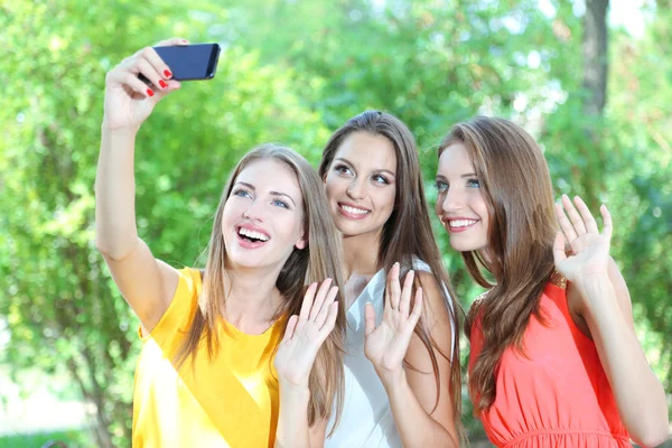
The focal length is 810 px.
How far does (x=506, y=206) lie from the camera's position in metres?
2.62

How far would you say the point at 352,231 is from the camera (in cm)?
293

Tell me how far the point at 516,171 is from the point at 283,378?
3.31 ft

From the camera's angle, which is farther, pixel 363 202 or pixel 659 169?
pixel 659 169

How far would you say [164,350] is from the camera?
2480 millimetres

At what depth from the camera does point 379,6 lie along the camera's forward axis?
47.4 feet

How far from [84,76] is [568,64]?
15.2ft

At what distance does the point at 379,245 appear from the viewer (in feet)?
10.1

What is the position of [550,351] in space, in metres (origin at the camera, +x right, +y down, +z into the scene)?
(0.67, 0.39, 2.50)

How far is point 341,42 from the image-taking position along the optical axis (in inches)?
297

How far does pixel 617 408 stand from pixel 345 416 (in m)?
0.95

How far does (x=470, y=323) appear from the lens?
284cm

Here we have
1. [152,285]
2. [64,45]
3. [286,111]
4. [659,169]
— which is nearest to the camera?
[152,285]

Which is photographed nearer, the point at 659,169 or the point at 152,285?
the point at 152,285

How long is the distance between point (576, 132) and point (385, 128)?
3639 millimetres

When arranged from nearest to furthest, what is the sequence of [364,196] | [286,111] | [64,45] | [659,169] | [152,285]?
[152,285] < [364,196] < [64,45] < [286,111] < [659,169]

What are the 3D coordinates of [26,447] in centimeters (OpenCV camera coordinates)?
(-205, 148, 534)

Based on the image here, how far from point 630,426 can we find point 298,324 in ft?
3.33

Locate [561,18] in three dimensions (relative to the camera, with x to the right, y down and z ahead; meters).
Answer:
(2.38, -2.17, 8.51)

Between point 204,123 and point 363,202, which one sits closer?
point 363,202

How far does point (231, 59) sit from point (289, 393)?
362cm

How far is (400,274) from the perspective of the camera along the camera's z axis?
2902 millimetres

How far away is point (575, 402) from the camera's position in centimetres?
246
